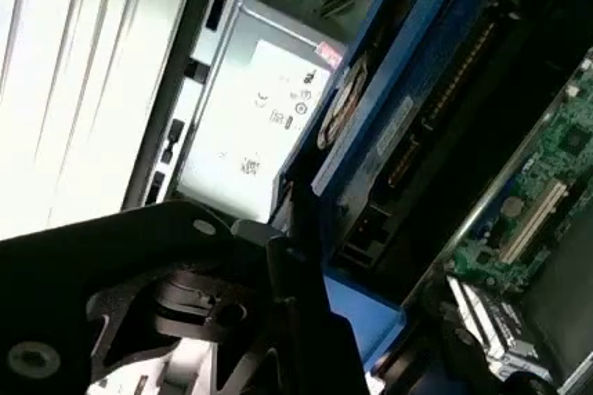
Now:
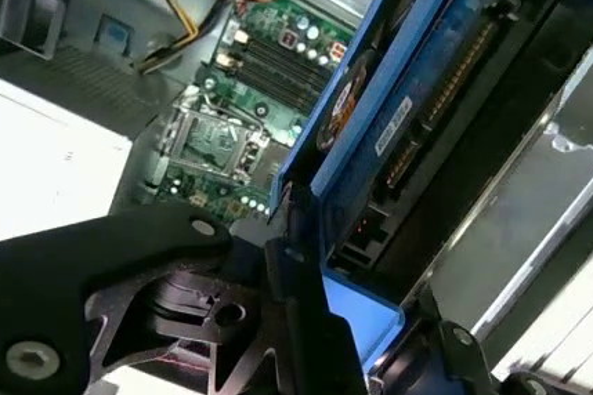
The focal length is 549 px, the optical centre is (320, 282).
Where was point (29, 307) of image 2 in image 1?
on the gripper
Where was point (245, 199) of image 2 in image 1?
hidden
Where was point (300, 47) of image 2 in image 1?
out of view
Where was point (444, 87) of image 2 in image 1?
moved
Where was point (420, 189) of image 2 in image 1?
moved
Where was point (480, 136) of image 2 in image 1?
moved
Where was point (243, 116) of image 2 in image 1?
hidden
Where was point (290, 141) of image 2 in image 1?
hidden
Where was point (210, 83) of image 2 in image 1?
hidden
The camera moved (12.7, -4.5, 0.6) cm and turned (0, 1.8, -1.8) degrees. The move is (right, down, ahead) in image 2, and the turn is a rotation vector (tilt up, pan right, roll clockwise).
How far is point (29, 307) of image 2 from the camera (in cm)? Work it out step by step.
Match in image 1: it moves with the camera, so can't triangulate
Depth ≈ 7.1 cm
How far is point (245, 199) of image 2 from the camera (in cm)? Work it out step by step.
Match in image 1: hidden, so can't triangulate
Depth ≈ 46.2 cm
